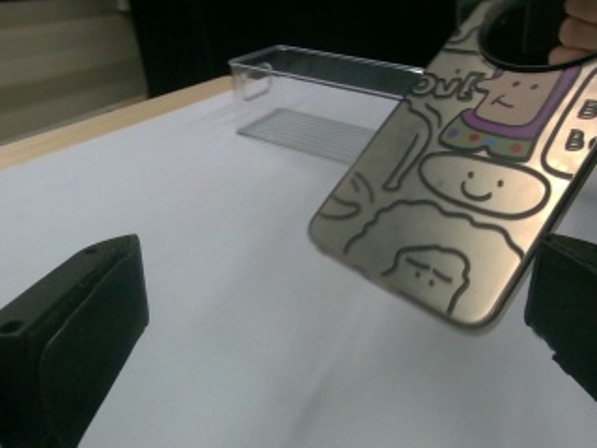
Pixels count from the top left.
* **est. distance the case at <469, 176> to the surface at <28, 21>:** 1632 millimeters
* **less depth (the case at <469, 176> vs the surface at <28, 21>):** The case at <469, 176>
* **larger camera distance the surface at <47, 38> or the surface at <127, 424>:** The surface at <47, 38>
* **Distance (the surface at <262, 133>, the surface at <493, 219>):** 310 millimeters
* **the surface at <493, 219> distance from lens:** 134 millimeters
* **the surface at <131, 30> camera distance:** 1645 millimeters
